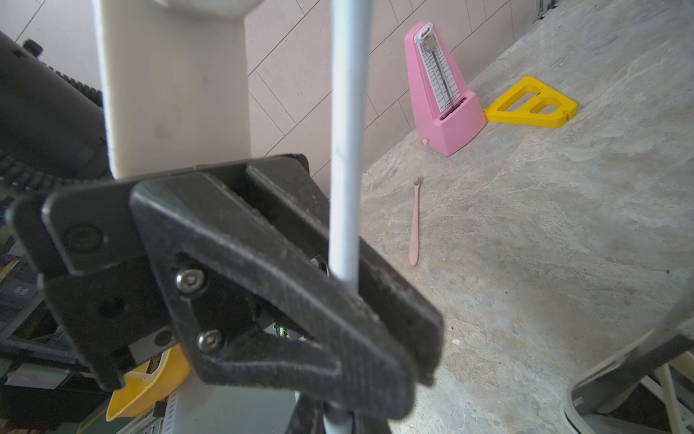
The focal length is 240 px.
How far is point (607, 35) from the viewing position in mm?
423

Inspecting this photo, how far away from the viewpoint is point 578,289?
27.6cm

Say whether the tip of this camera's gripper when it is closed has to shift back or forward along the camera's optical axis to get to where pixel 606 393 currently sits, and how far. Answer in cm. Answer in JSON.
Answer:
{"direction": "forward", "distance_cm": 7.3}

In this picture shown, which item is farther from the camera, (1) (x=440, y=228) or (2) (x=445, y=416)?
(1) (x=440, y=228)

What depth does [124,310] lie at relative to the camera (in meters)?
0.082

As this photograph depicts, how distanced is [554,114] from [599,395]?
38.9 centimetres

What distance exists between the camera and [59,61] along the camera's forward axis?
0.432 meters

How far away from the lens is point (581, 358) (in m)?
0.247

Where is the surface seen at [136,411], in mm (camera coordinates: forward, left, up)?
(581, 478, -405)

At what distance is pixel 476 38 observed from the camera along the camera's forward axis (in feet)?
1.932

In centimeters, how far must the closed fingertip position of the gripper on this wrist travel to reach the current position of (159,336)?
7.3

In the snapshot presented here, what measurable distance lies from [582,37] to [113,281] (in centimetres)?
73.0

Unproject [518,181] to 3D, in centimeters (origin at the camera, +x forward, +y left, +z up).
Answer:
(38.2, -28.8, 7.1)

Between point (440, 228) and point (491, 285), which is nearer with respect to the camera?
point (491, 285)

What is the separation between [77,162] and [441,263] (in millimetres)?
406

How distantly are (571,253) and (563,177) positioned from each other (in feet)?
0.375

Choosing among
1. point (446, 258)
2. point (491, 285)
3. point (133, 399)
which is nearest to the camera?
point (491, 285)

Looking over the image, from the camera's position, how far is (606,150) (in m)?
0.334

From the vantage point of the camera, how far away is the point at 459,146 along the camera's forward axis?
47.7 centimetres

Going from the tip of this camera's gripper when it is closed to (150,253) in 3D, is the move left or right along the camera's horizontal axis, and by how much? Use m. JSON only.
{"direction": "left", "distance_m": 0.056}

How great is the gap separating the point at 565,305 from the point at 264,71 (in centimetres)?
62.5

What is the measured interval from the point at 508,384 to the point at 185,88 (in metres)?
0.368

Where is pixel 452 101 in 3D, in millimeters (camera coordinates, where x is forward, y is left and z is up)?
(444, -212, 218)

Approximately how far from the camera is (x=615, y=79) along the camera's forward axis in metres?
0.377

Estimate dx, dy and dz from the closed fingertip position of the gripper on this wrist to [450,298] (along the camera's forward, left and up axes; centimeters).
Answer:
(25.6, -16.5, -4.2)

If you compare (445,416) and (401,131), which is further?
(401,131)

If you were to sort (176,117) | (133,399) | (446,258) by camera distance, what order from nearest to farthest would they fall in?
(176,117) < (446,258) < (133,399)
